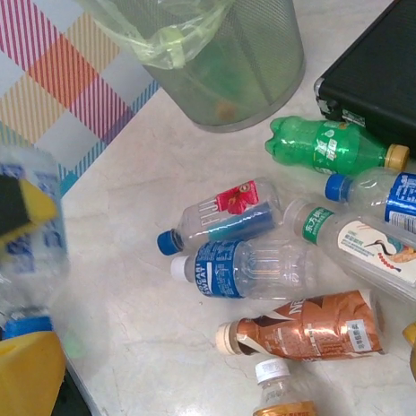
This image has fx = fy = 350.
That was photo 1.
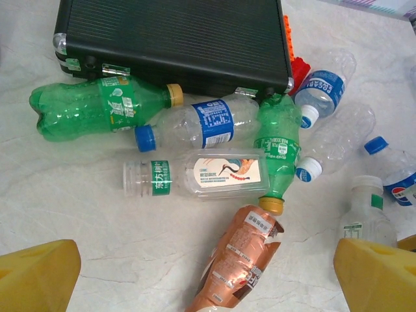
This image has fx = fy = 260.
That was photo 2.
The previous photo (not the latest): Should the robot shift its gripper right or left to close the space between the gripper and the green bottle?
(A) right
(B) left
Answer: (A)
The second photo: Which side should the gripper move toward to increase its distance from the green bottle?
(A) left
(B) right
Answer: (B)
